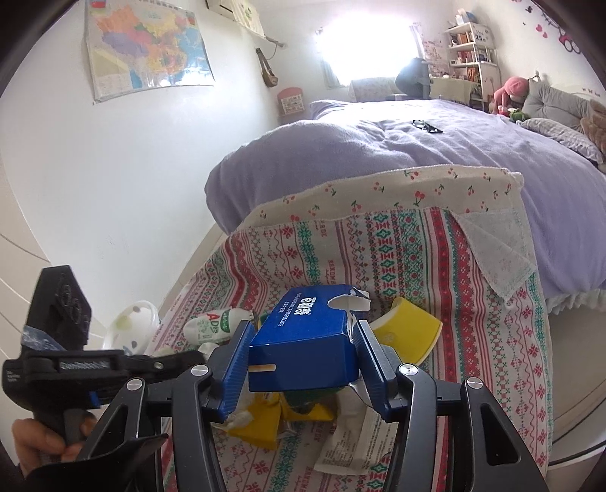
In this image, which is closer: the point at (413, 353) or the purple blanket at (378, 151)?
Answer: point at (413, 353)
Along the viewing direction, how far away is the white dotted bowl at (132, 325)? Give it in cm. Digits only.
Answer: 45.6
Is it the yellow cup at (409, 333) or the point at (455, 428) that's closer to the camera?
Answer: point at (455, 428)
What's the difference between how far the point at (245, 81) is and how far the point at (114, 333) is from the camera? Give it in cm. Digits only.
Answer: 121.8
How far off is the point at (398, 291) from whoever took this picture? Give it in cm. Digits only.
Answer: 25.5
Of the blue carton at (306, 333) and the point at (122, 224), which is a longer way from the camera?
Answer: point at (122, 224)
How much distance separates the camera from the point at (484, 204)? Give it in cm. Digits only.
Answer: 22.3
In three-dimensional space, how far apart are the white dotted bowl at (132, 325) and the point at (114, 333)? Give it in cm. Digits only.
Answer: 5.9
